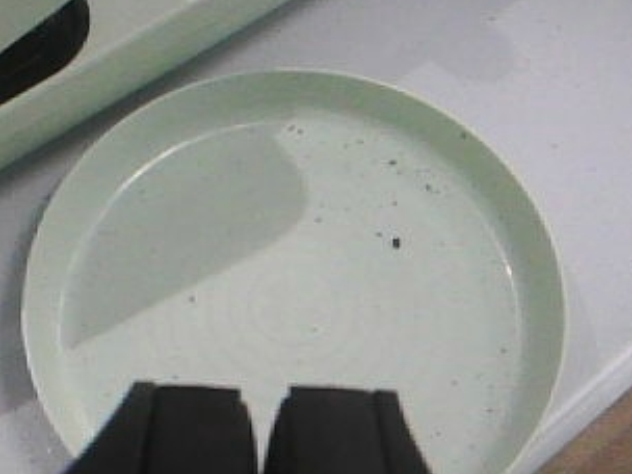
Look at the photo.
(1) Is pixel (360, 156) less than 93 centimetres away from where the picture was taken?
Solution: Yes.
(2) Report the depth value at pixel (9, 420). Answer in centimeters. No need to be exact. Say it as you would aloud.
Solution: Thirty-four centimetres.
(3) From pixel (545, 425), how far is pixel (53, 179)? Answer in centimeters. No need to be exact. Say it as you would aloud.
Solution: Twenty centimetres.
